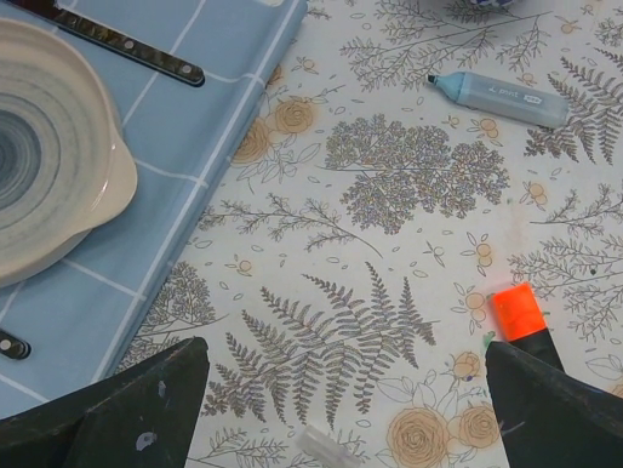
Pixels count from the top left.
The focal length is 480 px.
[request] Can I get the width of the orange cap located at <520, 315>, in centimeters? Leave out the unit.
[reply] 2.6
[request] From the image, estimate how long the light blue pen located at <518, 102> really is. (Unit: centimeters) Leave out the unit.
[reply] 10.3
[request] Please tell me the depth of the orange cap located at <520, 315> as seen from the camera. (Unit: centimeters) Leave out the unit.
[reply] 30.5
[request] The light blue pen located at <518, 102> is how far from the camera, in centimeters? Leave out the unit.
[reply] 33.7
